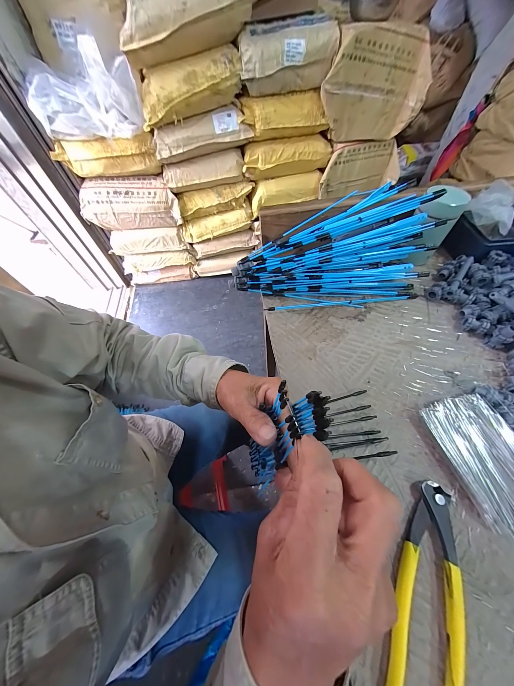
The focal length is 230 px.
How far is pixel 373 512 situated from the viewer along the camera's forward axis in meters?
0.11

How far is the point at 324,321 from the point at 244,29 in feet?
3.84

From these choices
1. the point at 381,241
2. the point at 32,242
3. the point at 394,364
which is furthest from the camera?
the point at 32,242

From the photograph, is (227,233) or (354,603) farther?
(227,233)

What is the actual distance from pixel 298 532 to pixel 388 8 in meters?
1.51

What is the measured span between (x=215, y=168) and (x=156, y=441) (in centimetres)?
119.6

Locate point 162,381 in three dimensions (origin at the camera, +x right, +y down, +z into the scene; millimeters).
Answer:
(-119, 48, 285)

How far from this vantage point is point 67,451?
19.2 centimetres

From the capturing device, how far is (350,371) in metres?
0.33

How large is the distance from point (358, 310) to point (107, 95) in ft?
3.94

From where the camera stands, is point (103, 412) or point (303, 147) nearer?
point (103, 412)

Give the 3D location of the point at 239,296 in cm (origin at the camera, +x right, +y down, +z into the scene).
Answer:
(-11.0, -28.7, 140.1)

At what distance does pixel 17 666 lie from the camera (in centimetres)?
13.0

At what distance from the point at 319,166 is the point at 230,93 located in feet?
1.57

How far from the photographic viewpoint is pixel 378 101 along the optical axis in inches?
37.16

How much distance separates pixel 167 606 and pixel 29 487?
31.9cm

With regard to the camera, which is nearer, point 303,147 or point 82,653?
point 82,653

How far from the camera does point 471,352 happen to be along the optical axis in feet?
1.09

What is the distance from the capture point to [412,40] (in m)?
0.82

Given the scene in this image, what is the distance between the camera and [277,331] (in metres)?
0.37

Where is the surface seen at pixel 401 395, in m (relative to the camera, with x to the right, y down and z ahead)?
(0.193, 0.070, 0.304)

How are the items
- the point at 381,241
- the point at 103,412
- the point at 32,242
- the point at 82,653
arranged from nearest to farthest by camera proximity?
the point at 82,653, the point at 103,412, the point at 381,241, the point at 32,242

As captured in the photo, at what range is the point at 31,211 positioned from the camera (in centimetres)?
105.9
